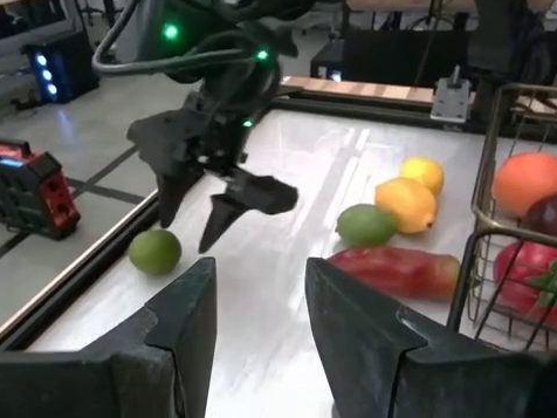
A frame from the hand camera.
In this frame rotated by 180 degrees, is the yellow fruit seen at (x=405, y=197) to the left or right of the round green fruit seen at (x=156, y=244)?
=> Left.
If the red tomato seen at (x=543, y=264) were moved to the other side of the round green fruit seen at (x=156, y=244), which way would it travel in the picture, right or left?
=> Left.
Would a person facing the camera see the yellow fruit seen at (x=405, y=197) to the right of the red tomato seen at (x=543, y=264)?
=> Yes.
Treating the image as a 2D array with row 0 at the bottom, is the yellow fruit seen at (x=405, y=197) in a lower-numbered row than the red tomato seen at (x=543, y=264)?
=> No.
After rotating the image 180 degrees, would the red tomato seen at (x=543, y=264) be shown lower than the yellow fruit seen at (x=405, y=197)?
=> No.
